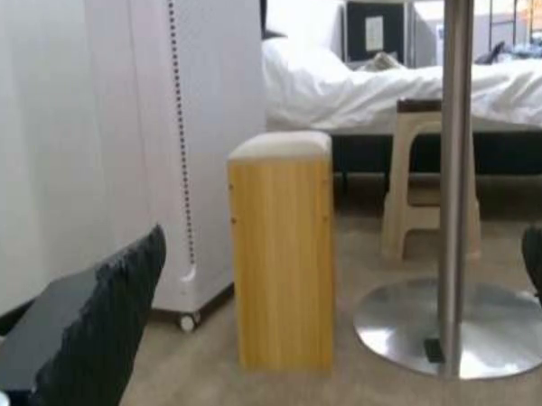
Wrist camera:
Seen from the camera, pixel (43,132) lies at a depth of 1.52 m.
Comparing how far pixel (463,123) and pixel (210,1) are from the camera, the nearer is pixel (463,123).
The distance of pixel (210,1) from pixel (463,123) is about 0.74 m.
